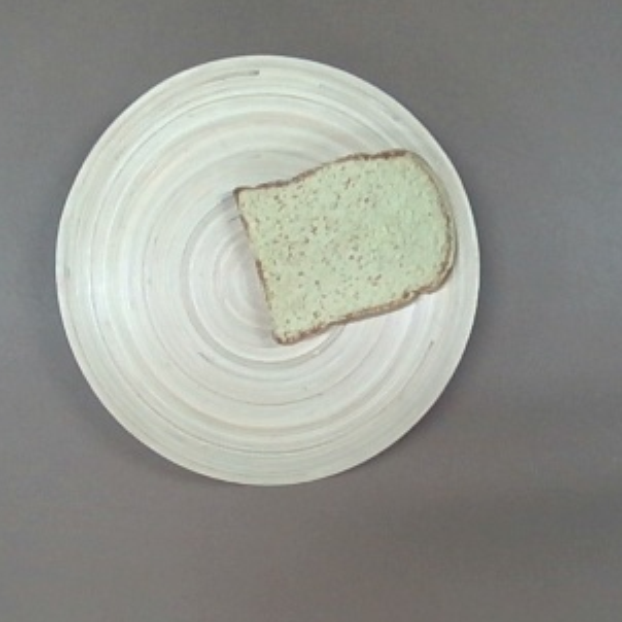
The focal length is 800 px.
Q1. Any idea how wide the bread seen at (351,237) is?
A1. 14 cm, roughly.

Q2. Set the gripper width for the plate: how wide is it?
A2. Maybe 30 cm.

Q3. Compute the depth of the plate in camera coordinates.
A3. I'd say 60 cm.

